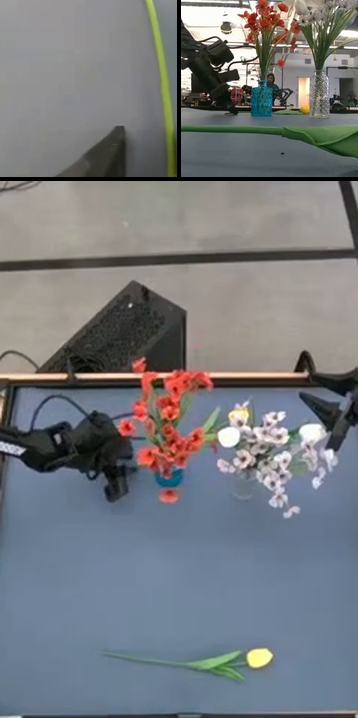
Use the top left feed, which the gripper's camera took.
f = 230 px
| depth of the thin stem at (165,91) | 0.101 m |
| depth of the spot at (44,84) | 0.112 m |
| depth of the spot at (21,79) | 0.116 m |
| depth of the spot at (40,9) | 0.126 m |
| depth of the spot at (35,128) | 0.107 m |
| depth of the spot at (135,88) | 0.102 m |
